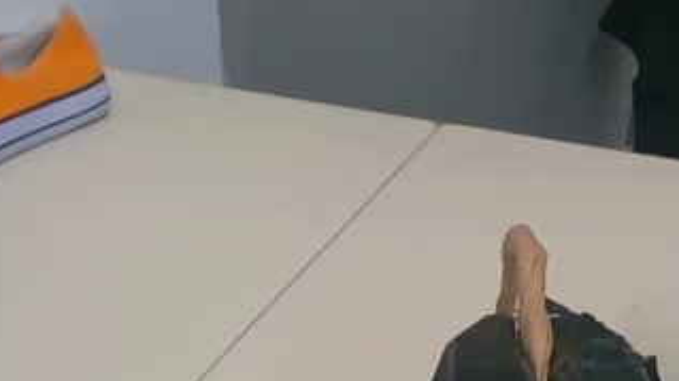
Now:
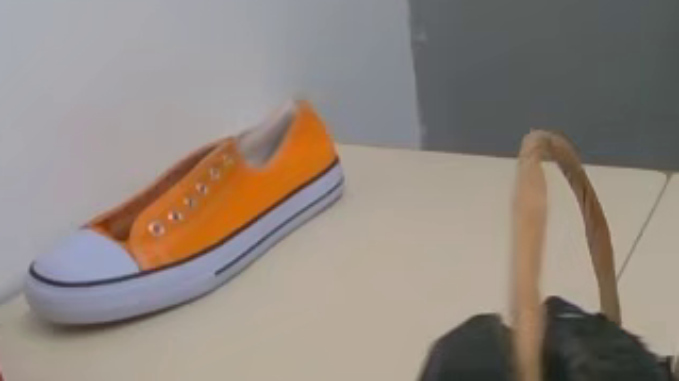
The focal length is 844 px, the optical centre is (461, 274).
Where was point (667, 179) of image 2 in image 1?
[435, 129]
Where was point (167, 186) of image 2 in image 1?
out of view
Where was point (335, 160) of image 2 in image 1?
[100, 77]
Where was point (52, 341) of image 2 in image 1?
out of view
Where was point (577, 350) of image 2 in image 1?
on the gripper
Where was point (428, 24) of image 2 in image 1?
out of view
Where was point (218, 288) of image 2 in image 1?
out of view
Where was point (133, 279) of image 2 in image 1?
out of view
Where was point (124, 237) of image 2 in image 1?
out of view
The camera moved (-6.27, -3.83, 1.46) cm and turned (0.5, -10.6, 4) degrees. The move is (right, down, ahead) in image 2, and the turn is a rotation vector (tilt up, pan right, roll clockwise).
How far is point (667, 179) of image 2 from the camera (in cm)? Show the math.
Match in image 1: (435, 129)
Lens distortion: small
Corrected for the turn = (435, 129) rotated by (-0.5, 10.6, -4) degrees = (582, 132)
Shift in x = 582 − 667 = -85 px
Pixels from centre = 582 − 461 = 121 px
Depth = (focal length × move right − pixels from centre × move ahead) / shift = (844 × (-6.27) − 121 × 1.46) / (-85) = (-5291.88 − 176.66) / (-85) = -5468.54 / (-85) = 64.3 cm
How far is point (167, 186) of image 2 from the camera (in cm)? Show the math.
Match in image 1: out of view, so can't triangulate
Depth ≈ 55.8 cm
